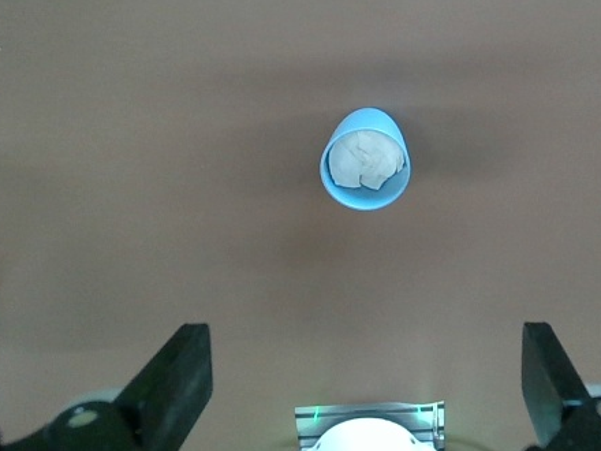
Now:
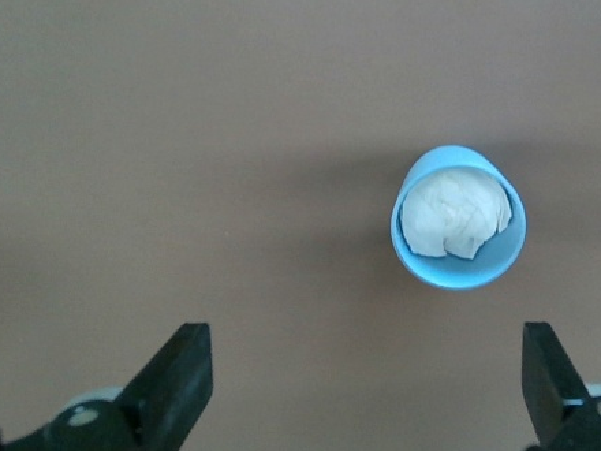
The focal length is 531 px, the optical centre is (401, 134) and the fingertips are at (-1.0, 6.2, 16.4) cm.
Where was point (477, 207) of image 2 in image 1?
[384, 154]
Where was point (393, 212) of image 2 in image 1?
[322, 157]
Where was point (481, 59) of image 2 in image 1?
[394, 45]
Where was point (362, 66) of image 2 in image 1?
[304, 47]
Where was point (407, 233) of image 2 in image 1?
[333, 171]
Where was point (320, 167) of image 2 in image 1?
[271, 120]
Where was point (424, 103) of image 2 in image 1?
[351, 76]
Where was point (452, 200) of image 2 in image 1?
[367, 148]
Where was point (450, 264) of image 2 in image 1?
[362, 193]
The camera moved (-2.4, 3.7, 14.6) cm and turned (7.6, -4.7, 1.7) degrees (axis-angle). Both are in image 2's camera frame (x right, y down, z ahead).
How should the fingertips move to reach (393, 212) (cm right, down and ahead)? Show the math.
Same point in image 1: (322, 157)
Lens distortion: small
Without the rotation = (322, 157) rotated by (-7.6, 4.7, -1.7) degrees = (367, 230)
Disparity in x = 367 - 393 = -26 px
Pixels from centre = 367 - 401 = -34 px
Depth = (focal length * move right - pixels from centre * move ahead) / disparity = (531 * (-2.4) - (-34) * 14.6) / (-26) = (-1274.4 - (-496.4)) / (-26) = -778 / (-26) = 29.9 cm
Right of the camera = (x - centre x) * depth / focal length = (393 - 401) * 29.9 / 531 = -0.5 cm
Down from the camera = (y - centre y) * depth / focal length = (212 - 134) * 29.9 / 531 = 4.4 cm
From the fingertips = (right, down, depth) - fingertips = (-0.5, 4.4, 29.9) - (-1.0, 6.2, 16.4) = (0.5, -1.8, 13.5) cm
Would closing now pinch that exact spot? no
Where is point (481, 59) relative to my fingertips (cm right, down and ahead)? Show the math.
Same point in image 1: (394, 45)
Lens distortion: small
Without the rotation = (394, 45) rotated by (-7.6, 4.7, -1.7) degrees = (436, 116)
Disparity in y = 116 - 59 = 57 px
Pixels from centre = 116 - 134 = -18 px
Depth = (focal length * move down - pixels from centre * move ahead) / disparity = (531 * 3.7 - (-18) * 14.6) / 57 = (1964.7 - (-262.8)) / 57 = 2227.5 / 57 = 39.1 cm
Right of the camera = (x - centre x) * depth / focal length = (481 - 401) * 39.1 / 531 = 5.9 cm
Down from the camera = (y - centre y) * depth / focal length = (59 - 134) * 39.1 / 531 = -5.5 cm
From the fingertips = (right, down, depth) - fingertips = (5.9, -5.5, 39.1) - (-1.0, 6.2, 16.4) = (6.9, -11.7, 22.7) cm
Would closing now pinch that exact spot? no
